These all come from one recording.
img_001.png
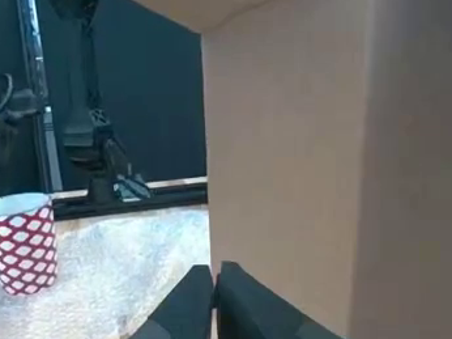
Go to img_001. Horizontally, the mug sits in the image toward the left.
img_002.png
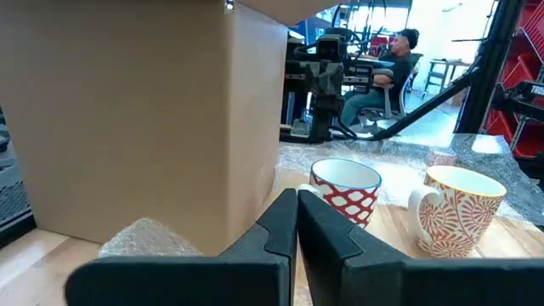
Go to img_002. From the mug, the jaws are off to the left as seen in the photo.
